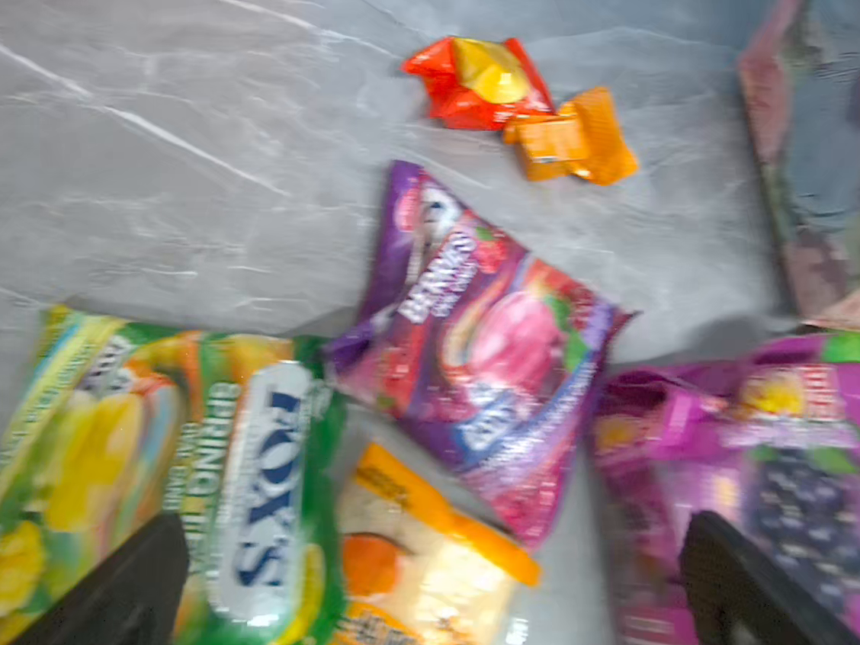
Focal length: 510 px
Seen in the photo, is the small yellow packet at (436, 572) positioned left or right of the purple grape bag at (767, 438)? left
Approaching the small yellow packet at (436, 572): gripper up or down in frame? down
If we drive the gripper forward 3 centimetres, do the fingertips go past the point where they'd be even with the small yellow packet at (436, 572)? no
